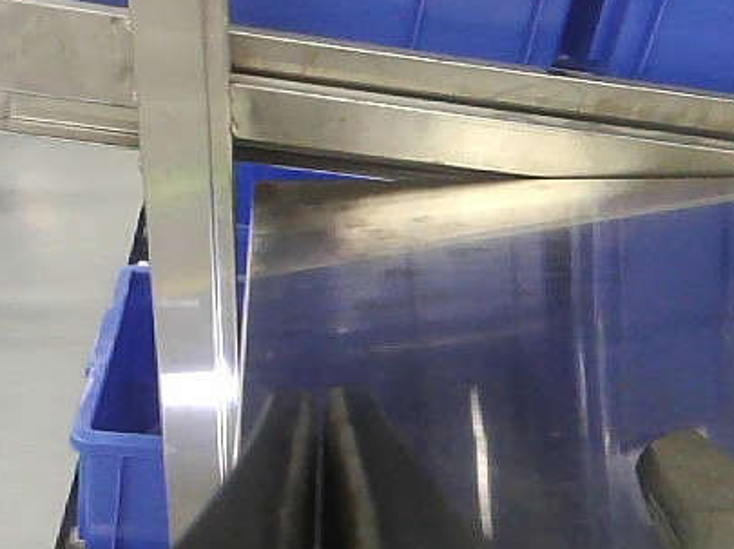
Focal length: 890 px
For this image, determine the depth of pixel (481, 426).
15.7 in or so.
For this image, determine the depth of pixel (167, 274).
26.0 in or so.
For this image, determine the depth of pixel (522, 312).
19.3 in or so.
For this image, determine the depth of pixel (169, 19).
22.8 in or so.
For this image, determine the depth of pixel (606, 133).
26.7 in or so.
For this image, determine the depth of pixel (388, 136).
25.8 in or so.
